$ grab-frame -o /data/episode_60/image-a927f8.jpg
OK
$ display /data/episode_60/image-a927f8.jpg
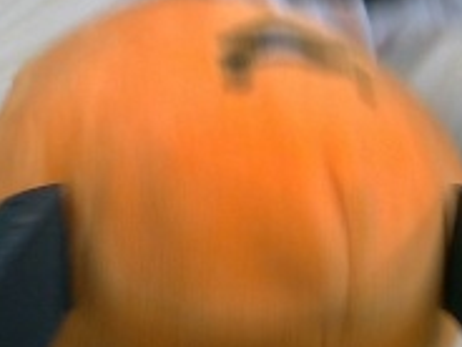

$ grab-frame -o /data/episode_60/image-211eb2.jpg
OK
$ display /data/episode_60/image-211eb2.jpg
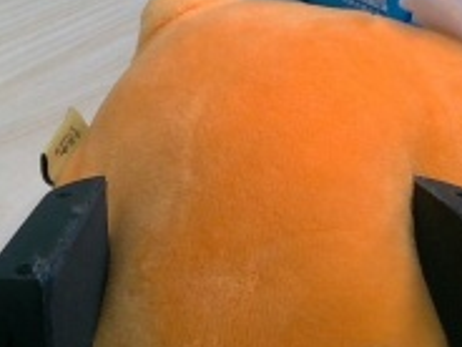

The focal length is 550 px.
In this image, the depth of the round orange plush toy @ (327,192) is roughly 87 millimeters.
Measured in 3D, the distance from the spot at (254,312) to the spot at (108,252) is 28 millimeters.
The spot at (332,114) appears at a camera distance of 94 millimeters.
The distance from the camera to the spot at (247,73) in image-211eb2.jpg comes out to 109 millimeters.
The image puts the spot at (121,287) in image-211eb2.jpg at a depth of 87 millimeters.
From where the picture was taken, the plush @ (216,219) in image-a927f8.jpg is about 83 millimeters away.
